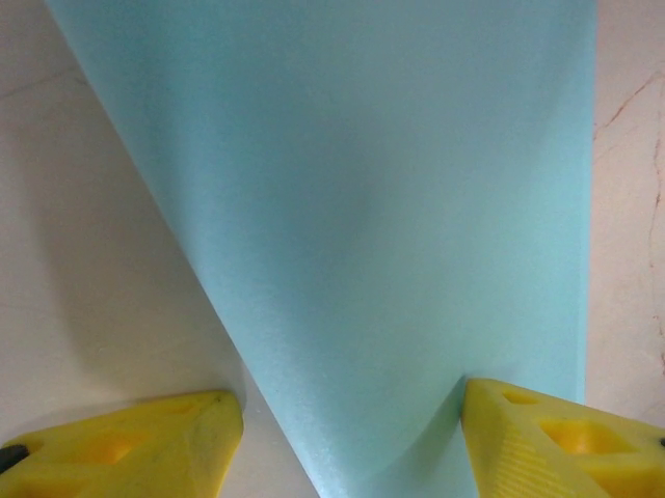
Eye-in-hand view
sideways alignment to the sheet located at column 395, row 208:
1 cm to the right
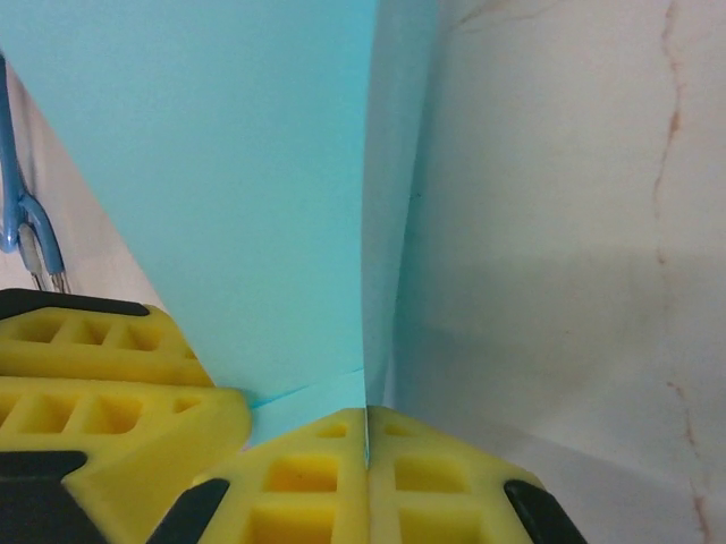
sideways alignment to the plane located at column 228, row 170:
3 cm to the left
